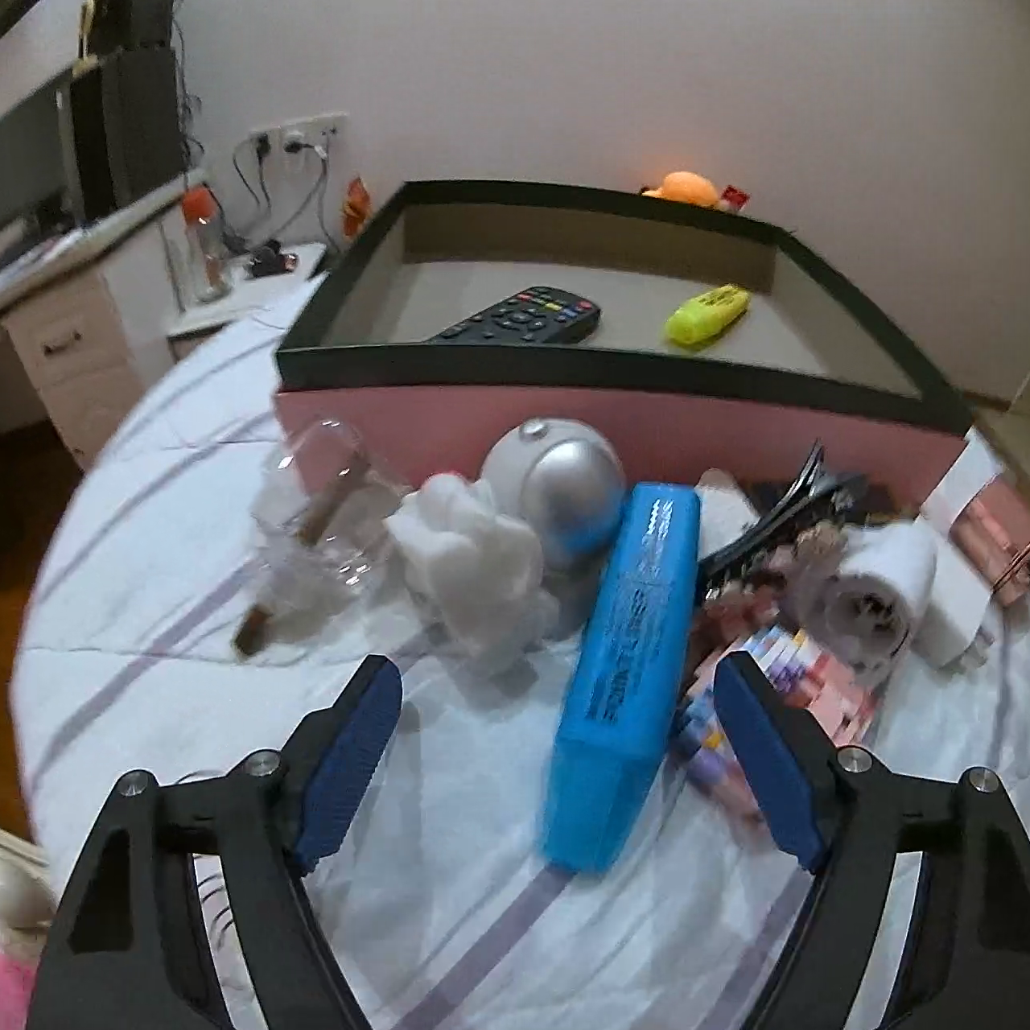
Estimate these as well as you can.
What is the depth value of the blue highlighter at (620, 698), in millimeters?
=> 106mm.
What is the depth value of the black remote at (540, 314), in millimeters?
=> 221mm.
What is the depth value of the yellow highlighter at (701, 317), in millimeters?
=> 241mm.
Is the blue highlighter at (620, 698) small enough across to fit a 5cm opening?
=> Yes.
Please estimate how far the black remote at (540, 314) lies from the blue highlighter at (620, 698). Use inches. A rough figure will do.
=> 7in.
